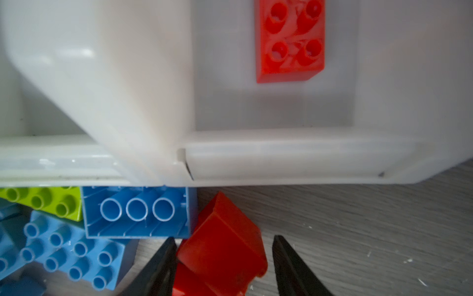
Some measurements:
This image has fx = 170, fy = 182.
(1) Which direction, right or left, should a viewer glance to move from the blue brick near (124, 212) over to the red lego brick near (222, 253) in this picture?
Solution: right
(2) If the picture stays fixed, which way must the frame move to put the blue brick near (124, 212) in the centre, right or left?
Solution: left
